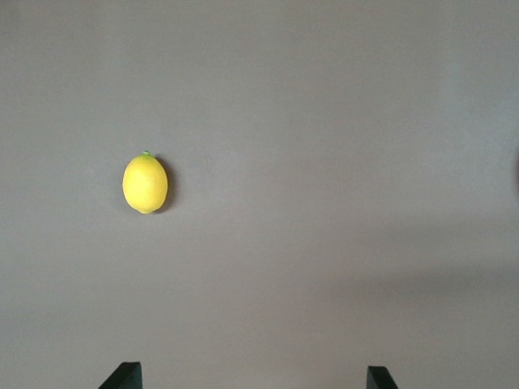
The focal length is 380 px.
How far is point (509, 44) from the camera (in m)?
0.57
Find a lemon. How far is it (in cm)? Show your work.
Location: (145, 181)
Endpoints: (127, 166), (163, 202)
Size in the image = sqrt((163 - 127)^2 + (202 - 166)^2) = 51 px
True size ≈ 7.3 cm
Distance = focal length * true size / size in the image = 380 * 7.3 / 51 = 54.4 cm
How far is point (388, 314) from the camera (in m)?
0.62
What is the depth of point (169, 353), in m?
0.63
